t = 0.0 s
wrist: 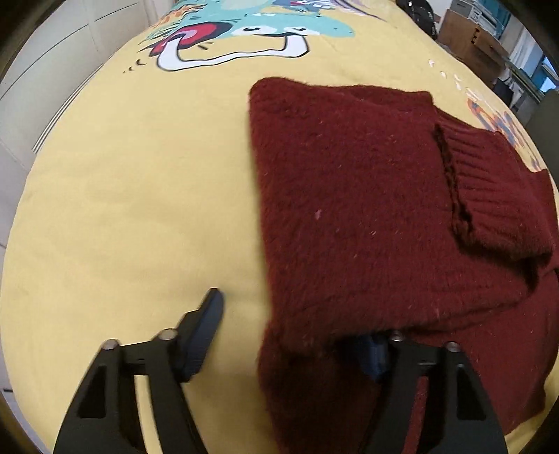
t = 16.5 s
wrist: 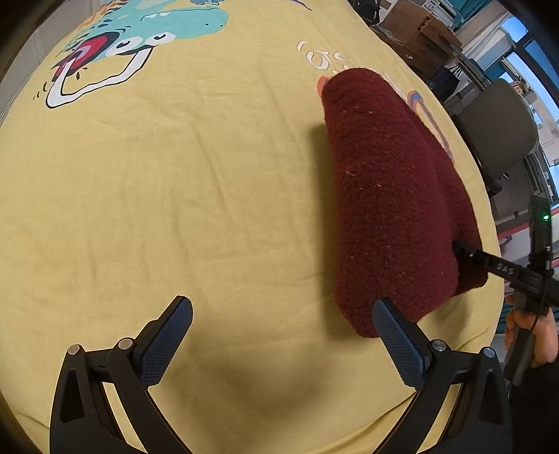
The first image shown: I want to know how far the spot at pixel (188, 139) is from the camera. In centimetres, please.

Approximately 14.3 centimeters.

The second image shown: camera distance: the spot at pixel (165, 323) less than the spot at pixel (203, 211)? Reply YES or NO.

YES.

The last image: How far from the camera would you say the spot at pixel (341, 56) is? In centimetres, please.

Approximately 33.7 centimeters.

